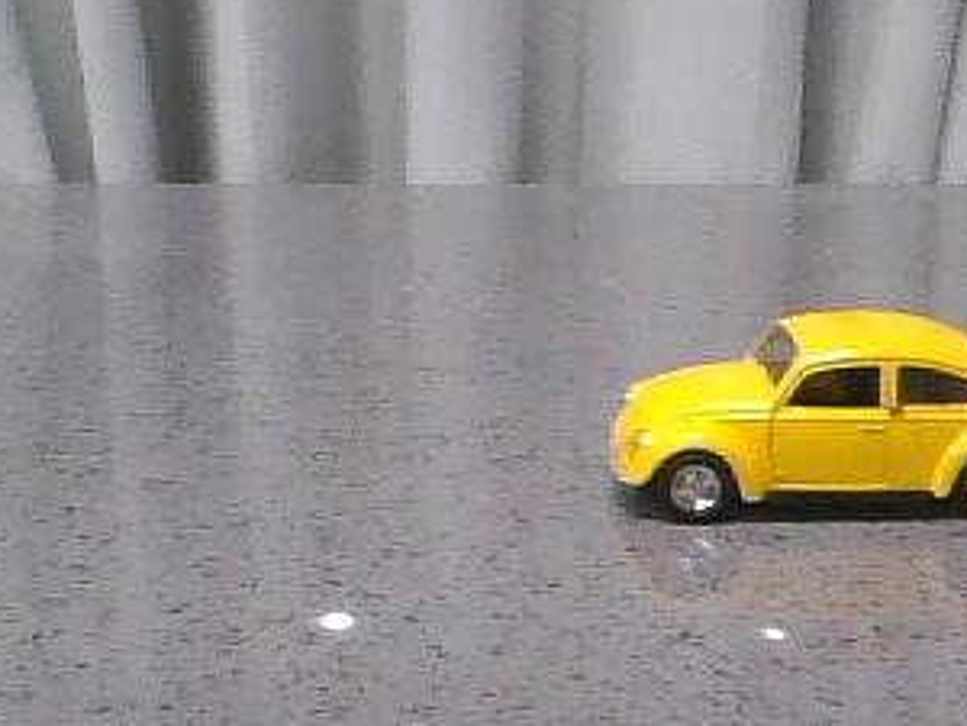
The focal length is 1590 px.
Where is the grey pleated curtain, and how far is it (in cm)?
(24, 4), 78.7 cm
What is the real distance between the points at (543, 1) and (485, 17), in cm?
8.7
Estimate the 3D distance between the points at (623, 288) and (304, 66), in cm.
18.9
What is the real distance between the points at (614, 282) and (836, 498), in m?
0.465
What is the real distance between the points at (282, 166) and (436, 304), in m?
0.100
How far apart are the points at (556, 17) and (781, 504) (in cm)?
52.1
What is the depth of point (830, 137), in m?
0.777
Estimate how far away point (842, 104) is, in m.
0.766
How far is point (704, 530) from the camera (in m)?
0.358
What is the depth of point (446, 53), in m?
0.728
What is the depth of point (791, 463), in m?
0.356
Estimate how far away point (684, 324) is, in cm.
78.1
